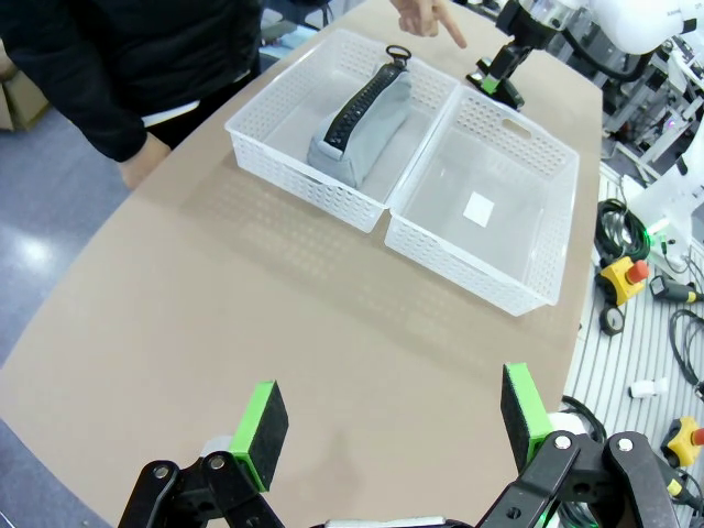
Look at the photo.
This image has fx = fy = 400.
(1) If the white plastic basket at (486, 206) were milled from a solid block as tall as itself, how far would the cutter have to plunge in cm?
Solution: approximately 7 cm
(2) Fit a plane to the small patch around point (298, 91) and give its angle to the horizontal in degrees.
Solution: approximately 82 deg
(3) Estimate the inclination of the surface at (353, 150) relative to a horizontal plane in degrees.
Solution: approximately 68 deg
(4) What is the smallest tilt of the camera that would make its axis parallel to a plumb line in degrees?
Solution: approximately 28 deg
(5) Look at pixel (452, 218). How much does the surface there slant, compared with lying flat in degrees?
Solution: approximately 1 deg
